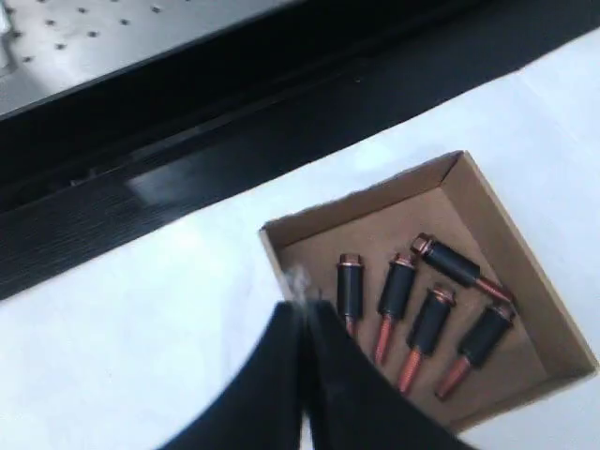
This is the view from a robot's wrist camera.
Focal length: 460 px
[INFO] the spot at pixel (x=216, y=254)–the box at pixel (x=487, y=211) distance: 0.197m
[INFO] measured depth of the spot at pixel (x=398, y=104): 0.400m
[INFO] straight-line distance the spot at pixel (x=351, y=286) to the spot at pixel (x=146, y=333): 0.148m
[INFO] estimated depth of the box at pixel (x=487, y=211): 0.316m
[INFO] depth reading for the spot at pixel (x=304, y=222): 0.328m
[INFO] the spot at pixel (x=166, y=264) observed depth: 0.348m
[INFO] the spot at pixel (x=7, y=45) observed depth: 0.360m
